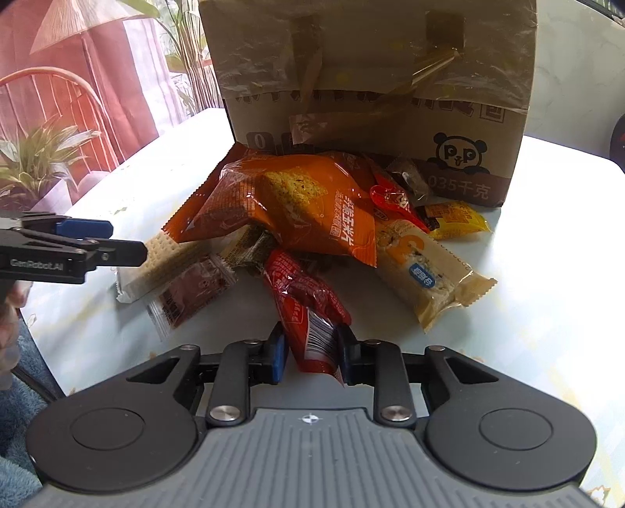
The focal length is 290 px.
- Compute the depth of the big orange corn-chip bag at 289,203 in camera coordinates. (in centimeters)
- 15.7 cm
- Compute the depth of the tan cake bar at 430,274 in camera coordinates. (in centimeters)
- 15.8 cm
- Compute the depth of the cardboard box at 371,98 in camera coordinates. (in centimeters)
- 20.3 cm
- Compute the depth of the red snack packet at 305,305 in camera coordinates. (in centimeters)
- 12.6 cm
